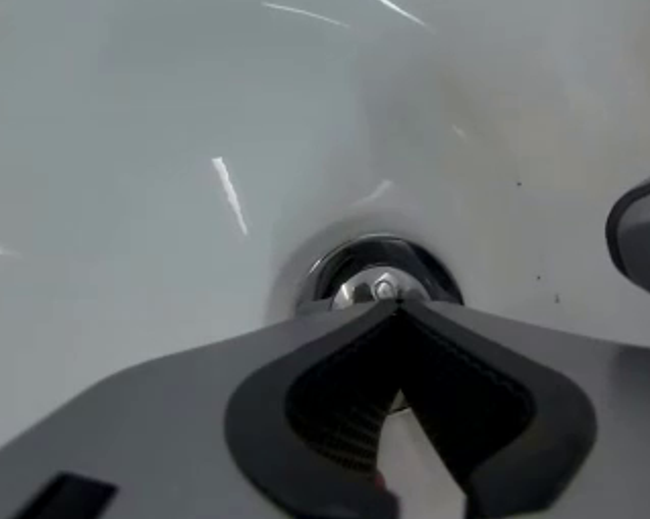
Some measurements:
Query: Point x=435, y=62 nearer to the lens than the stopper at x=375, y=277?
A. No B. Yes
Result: B
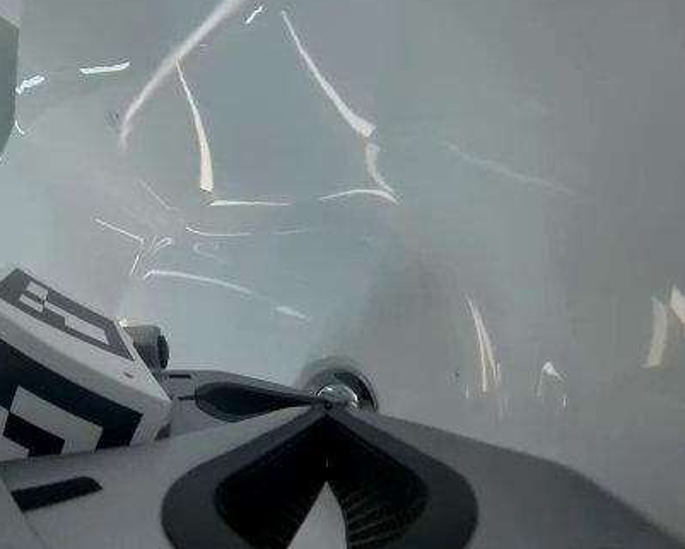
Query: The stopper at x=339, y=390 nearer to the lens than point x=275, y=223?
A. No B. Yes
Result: B
